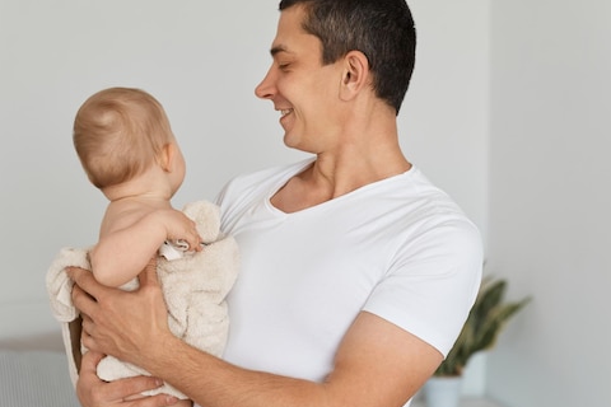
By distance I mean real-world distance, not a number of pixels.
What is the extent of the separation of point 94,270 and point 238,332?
0.82ft

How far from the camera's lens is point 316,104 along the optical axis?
5.26 ft

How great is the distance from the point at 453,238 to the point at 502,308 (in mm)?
1784

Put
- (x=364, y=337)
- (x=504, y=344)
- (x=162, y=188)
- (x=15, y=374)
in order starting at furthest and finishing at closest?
(x=504, y=344) > (x=15, y=374) > (x=162, y=188) > (x=364, y=337)

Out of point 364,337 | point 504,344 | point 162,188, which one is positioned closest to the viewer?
point 364,337

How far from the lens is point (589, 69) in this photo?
284 centimetres

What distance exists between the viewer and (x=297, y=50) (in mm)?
1600

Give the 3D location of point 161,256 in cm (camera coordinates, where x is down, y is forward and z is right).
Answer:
(9, 156, -24)

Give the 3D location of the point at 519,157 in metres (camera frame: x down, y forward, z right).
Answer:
(-0.16, 3.31, 0.73)

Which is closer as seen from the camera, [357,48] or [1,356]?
[357,48]

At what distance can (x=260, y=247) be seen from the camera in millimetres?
1600

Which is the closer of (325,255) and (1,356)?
(325,255)

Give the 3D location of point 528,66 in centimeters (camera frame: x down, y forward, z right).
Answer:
(-46, 323, 75)

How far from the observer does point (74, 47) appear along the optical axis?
3129mm

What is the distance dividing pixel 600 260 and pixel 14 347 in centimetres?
183

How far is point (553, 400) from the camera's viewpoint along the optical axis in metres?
3.07

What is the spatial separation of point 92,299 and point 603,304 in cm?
174

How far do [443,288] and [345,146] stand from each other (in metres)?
0.34

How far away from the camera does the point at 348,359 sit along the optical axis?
1.38 metres

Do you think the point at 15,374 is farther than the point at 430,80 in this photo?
No

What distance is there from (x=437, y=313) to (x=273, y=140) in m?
1.95

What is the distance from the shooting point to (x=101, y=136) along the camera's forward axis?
5.14 feet

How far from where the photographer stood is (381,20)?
5.25 ft
